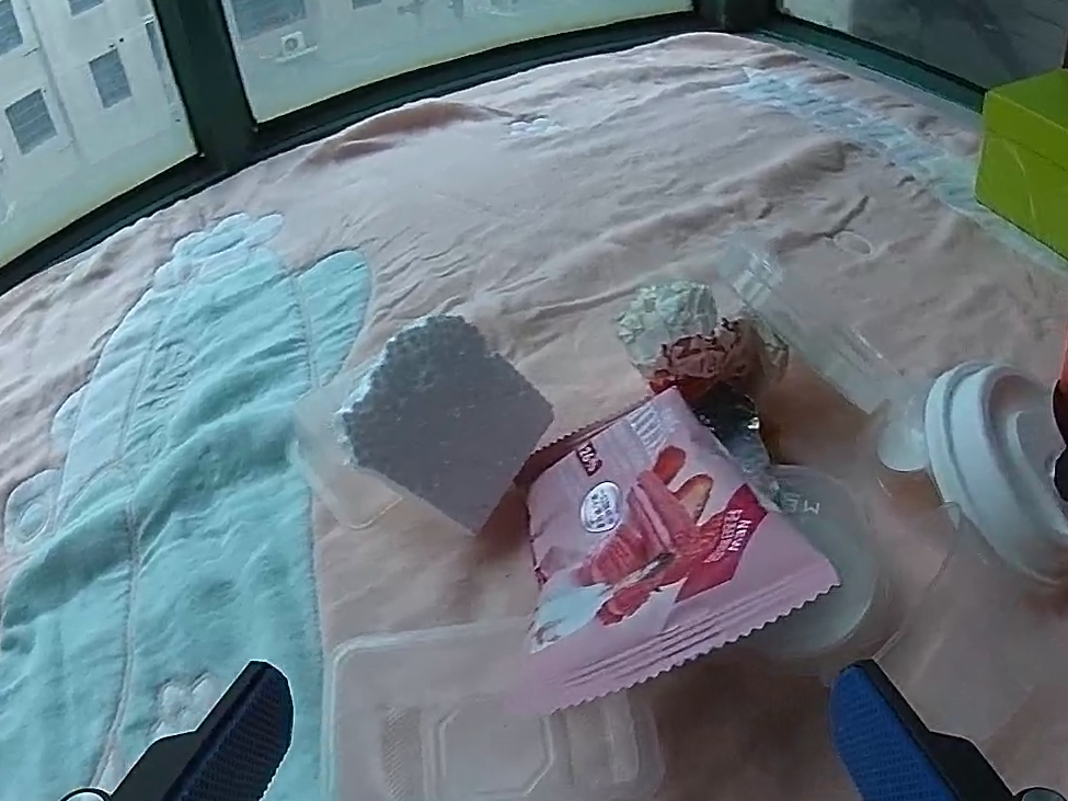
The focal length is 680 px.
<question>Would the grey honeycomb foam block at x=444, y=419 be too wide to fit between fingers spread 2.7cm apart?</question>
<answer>Yes</answer>
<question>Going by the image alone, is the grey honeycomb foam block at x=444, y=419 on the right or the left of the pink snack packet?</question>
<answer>Left</answer>
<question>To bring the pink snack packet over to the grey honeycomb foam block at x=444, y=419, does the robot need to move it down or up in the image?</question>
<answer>Up</answer>
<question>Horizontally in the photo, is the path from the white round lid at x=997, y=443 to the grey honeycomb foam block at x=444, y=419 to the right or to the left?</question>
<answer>Left</answer>
